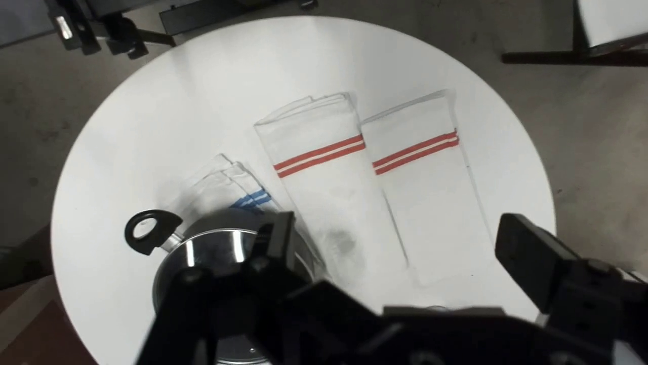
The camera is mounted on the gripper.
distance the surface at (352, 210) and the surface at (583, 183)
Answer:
125.4 centimeters
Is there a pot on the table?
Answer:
Yes, there is a metal pot with a black handle on the table.
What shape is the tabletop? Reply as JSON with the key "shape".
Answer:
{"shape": "round"}
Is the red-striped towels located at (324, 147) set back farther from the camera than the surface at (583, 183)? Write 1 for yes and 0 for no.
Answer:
0
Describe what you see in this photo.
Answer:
A round white table stands on a grey floor, seen from above. Folded white cloths with coloured stripes lie on it beside a shiny metal pot. Dark gripper parts cover much of the bottom of the view.
